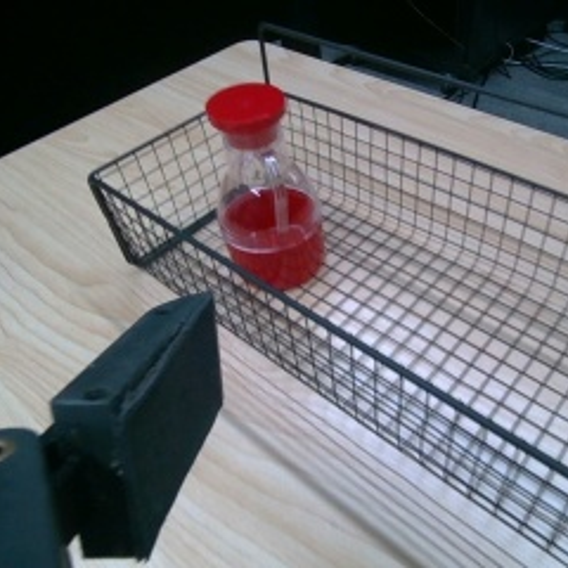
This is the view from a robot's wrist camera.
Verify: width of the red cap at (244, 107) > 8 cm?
No
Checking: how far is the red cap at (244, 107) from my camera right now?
Approximately 26.9 cm
